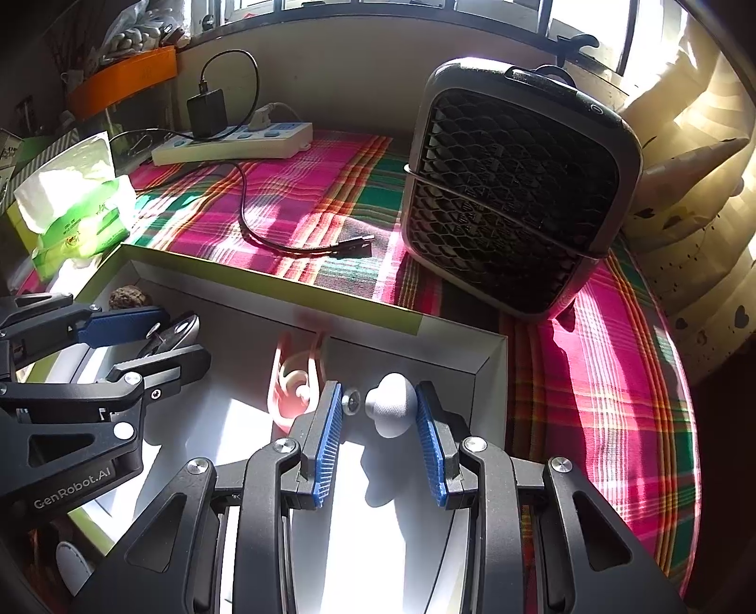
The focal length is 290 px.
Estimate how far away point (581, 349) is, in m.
0.157
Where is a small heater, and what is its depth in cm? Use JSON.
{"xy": [523, 171], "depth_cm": 10.4}
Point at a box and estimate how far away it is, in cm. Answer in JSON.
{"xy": [382, 533], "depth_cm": 9.3}
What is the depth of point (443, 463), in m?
0.073
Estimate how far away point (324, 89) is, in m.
0.359
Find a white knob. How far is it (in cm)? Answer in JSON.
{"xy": [390, 404], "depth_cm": 10.4}
